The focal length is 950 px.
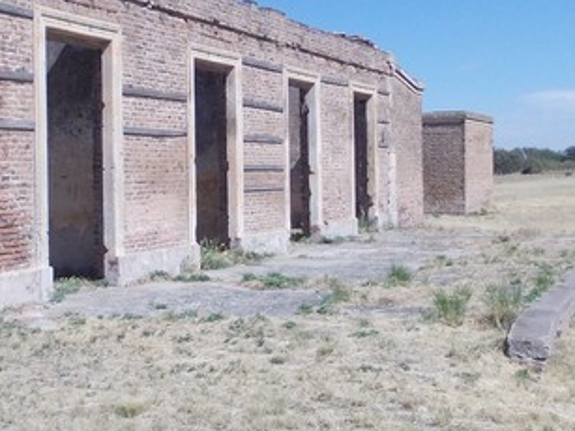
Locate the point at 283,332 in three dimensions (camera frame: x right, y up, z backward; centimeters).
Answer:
(-4, -103, -852)

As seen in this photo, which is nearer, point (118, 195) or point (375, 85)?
point (118, 195)

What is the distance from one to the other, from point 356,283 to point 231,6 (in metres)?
5.96

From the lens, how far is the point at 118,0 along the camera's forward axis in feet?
41.2

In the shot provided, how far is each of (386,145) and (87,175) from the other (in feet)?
36.1

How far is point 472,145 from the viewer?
29.1 metres

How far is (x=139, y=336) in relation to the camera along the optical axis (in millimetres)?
8431

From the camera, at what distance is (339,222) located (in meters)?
20.5

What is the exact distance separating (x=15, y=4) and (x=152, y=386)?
18.8ft

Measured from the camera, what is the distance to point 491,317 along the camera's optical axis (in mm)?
8709

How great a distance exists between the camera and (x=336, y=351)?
767 centimetres

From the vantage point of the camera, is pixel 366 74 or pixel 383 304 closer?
pixel 383 304

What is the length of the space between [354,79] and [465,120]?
7.55 metres

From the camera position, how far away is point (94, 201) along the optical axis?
13606 millimetres

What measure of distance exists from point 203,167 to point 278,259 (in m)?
2.34

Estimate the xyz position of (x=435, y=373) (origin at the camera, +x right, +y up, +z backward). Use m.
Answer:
(1.04, -1.11, -6.86)

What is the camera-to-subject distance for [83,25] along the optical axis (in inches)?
462

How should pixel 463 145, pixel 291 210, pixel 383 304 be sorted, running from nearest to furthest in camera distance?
pixel 383 304
pixel 291 210
pixel 463 145

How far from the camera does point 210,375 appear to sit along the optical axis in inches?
270

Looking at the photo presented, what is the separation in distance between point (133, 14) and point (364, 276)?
477cm

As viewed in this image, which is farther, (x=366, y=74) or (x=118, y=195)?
(x=366, y=74)

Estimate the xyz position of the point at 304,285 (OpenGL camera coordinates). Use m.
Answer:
(0.21, -0.88, -12.15)

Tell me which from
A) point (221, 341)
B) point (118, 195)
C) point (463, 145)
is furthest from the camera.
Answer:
point (463, 145)
